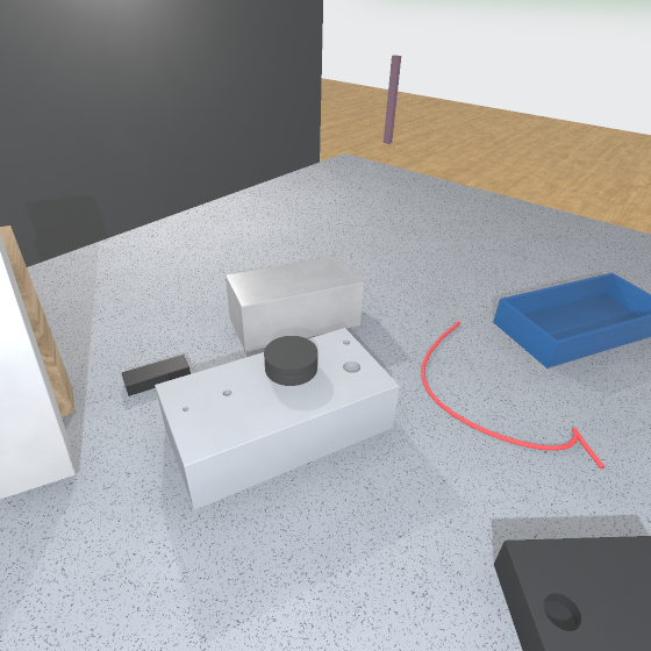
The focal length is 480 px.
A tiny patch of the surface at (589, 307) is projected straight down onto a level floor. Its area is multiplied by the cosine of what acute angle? ~0°
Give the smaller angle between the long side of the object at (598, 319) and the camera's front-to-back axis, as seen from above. ~66°
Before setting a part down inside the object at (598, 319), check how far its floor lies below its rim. ~0.03 m
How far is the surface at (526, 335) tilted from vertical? ~0°
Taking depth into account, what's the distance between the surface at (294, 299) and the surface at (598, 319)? ~0.35 m
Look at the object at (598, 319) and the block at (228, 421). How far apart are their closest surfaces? ~0.19 m
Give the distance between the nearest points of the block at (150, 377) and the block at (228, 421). ~0.05 m
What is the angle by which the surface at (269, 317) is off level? ~90°
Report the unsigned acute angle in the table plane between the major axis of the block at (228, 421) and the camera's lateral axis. ~28°
